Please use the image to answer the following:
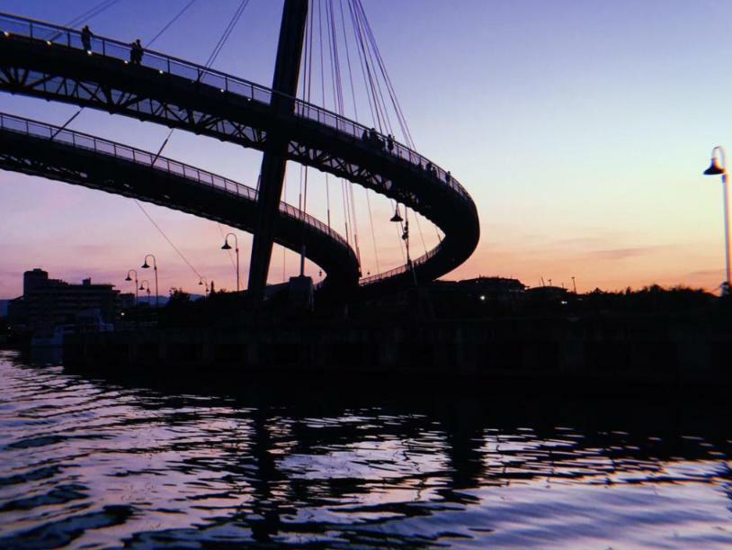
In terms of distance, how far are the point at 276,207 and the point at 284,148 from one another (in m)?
4.15

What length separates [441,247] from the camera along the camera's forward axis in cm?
7237

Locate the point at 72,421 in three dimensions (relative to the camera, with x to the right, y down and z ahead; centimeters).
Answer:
(-828, 413, 1905)

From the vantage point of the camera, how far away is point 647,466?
12.3m

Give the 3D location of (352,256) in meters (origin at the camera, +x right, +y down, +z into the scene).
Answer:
(-1.61, -2.07, 75.83)

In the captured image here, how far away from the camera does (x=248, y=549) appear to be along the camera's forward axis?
23.7 feet

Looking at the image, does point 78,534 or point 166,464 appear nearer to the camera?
point 78,534

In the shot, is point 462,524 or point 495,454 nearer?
point 462,524

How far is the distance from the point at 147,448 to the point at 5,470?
122 inches

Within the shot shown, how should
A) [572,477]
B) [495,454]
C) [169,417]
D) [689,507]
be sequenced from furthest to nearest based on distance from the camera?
[169,417] > [495,454] > [572,477] > [689,507]

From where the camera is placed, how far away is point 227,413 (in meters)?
21.3

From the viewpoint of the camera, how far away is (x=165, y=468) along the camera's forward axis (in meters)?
12.0

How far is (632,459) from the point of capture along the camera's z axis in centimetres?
1305

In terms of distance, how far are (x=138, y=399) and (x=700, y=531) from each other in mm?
22540

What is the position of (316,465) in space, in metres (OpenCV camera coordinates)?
(-0.90, 3.39, 12.37)

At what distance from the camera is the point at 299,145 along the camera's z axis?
153 feet

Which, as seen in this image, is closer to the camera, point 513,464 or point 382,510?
point 382,510

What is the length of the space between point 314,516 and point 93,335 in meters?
54.9

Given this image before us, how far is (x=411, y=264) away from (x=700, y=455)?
58.3 metres

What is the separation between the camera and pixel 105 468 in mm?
11919

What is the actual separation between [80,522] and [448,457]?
277 inches

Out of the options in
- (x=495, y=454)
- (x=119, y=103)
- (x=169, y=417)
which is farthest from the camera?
(x=119, y=103)

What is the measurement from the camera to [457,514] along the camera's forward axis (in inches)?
347
